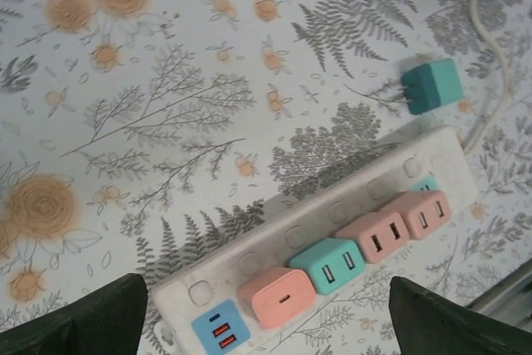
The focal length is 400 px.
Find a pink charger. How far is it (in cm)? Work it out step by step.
Position in the image: (279, 293)
Edge pixels: (253, 310), (307, 276)
Apparent span = sqrt((307 - 253)**2 + (310 - 276)**2) = 64 px
Physical span ~ 4.2 cm
Distance from the camera = focal length * physical span / apparent span = 400 * 4.2 / 64 = 26.2 cm
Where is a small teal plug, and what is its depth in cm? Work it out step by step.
Position in the image: (332, 262)
Edge pixels: (309, 276), (357, 246)
Apparent span = sqrt((357 - 309)**2 + (276 - 246)**2) = 57 px
Physical span ~ 4.0 cm
Distance from the camera = focal length * physical span / apparent span = 400 * 4.0 / 57 = 28.1 cm
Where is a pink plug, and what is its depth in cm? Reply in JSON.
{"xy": [424, 209], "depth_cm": 28.9}
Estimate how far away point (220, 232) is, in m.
0.319
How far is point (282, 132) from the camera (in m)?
0.337
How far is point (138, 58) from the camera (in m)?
0.300
